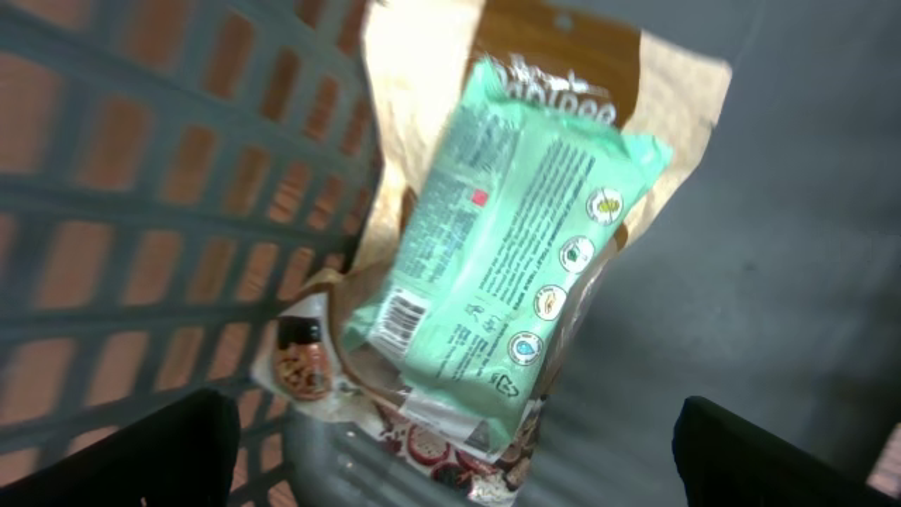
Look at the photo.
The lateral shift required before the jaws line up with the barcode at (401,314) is 18 millimeters to the left.
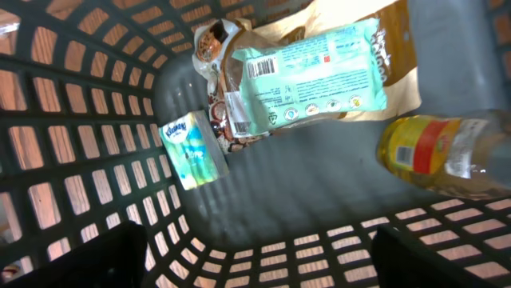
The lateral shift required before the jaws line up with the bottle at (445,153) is 125 millimeters to the right.
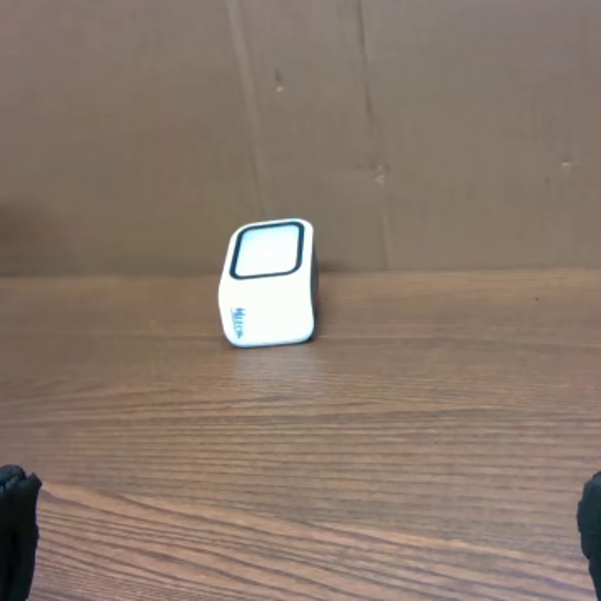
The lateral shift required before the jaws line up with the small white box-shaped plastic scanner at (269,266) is 55 millimeters to the left.
